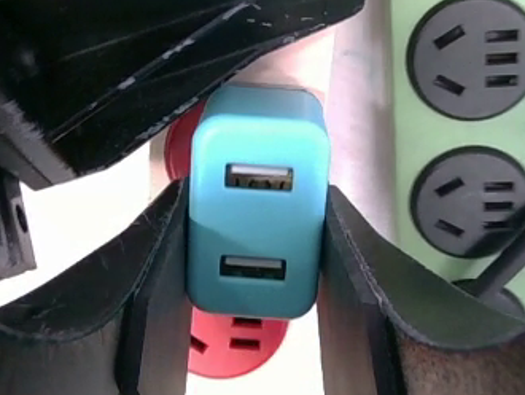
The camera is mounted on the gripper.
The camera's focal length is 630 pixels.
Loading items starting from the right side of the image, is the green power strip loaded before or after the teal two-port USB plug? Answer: Before.
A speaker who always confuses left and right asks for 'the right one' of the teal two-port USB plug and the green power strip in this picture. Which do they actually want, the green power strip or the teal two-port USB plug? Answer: The teal two-port USB plug.
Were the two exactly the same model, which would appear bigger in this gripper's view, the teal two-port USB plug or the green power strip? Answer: The teal two-port USB plug.
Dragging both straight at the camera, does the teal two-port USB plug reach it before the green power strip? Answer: Yes.
